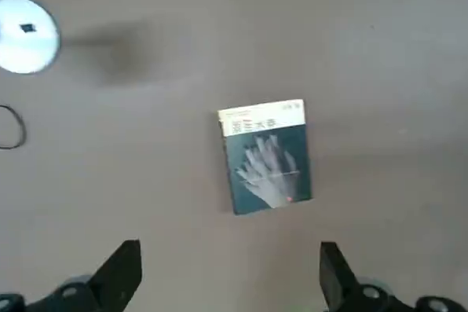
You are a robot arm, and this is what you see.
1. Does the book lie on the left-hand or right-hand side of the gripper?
Right.
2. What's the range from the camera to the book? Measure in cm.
59.4cm.
